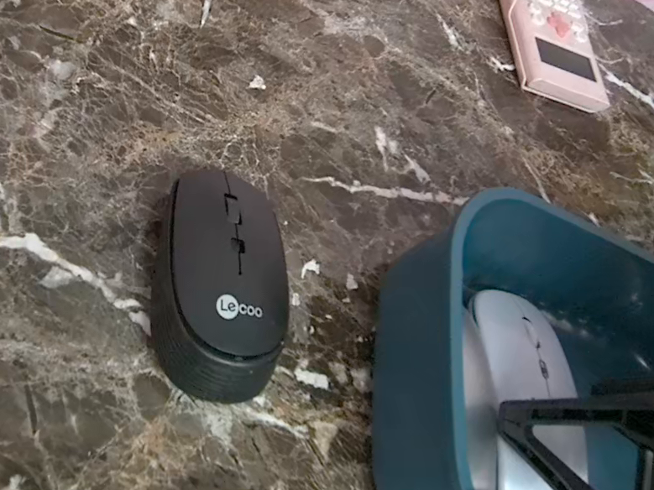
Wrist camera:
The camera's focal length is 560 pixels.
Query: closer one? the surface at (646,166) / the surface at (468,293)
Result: surface at (468,293)
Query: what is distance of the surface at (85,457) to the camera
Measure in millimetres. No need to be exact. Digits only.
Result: 203
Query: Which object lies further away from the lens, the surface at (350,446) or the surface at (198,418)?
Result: surface at (350,446)
